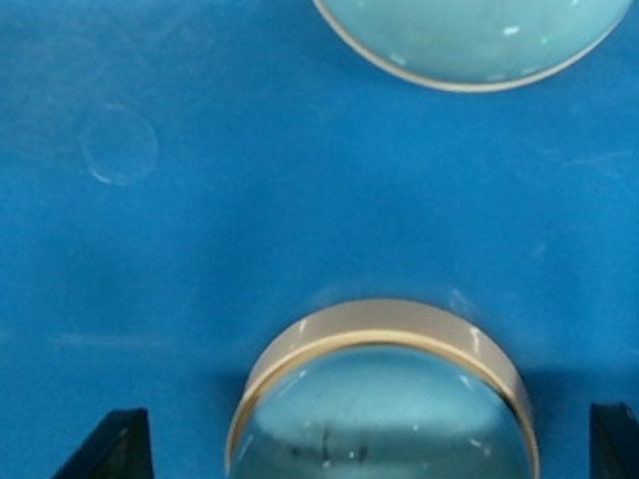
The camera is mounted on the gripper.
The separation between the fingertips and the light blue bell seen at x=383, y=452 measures 0.037 meters.
